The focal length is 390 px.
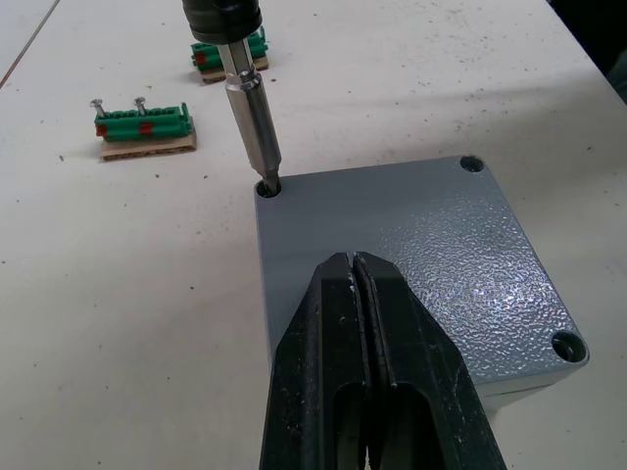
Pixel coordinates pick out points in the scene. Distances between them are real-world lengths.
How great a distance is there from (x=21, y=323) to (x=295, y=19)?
0.866ft

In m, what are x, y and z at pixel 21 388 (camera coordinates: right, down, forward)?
(-0.108, 0.057, 0.140)

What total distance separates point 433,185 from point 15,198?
0.20 meters

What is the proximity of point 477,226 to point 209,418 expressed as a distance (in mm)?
110

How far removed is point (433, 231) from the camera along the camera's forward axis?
0.376 feet

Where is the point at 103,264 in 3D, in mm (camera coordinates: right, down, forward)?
(-94, 14, 170)

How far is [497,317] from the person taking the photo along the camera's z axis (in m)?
0.10

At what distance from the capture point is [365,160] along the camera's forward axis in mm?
206

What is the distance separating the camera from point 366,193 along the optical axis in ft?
0.40

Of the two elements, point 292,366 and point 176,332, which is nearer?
point 292,366

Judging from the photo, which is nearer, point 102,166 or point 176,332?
point 176,332

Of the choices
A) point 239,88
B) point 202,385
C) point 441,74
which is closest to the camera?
point 239,88

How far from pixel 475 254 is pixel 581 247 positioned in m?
0.10

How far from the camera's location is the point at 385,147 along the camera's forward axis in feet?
0.69

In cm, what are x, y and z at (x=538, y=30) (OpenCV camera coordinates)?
(16.5, -15.0, 28.0)

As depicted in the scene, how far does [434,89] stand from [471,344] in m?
0.19

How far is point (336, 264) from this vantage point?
0.308 feet

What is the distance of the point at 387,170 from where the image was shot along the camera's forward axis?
128 mm

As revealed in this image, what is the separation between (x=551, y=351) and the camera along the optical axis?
0.09 m

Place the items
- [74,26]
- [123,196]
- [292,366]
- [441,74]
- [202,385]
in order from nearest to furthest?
[292,366] < [202,385] < [123,196] < [441,74] < [74,26]

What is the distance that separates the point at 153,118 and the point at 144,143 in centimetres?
1.5

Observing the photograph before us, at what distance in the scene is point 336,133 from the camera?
21.9 cm

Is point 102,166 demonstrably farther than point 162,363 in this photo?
Yes
